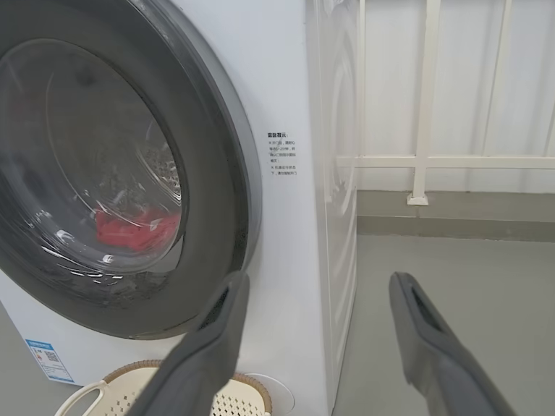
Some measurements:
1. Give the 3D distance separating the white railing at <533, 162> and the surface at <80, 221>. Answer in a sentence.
The real-world distance between the white railing at <533, 162> and the surface at <80, 221> is approximately 133.8 centimeters.
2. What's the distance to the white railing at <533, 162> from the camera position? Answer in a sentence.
Seen from the camera, the white railing at <533, 162> lies at a depth of 116.8 centimeters.
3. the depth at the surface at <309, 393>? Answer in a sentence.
From where the picture was taken, the surface at <309, 393> is about 53.9 centimeters away.
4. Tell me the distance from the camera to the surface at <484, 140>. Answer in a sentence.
The surface at <484, 140> appears at a camera distance of 122.2 centimeters.
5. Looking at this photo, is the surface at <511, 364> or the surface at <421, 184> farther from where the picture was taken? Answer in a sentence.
In this photo, of the surface at <511, 364> and the surface at <421, 184>, the more distant one is the surface at <421, 184>.
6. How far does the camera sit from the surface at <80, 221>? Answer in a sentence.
The range from the camera to the surface at <80, 221> is 61.6 centimeters.
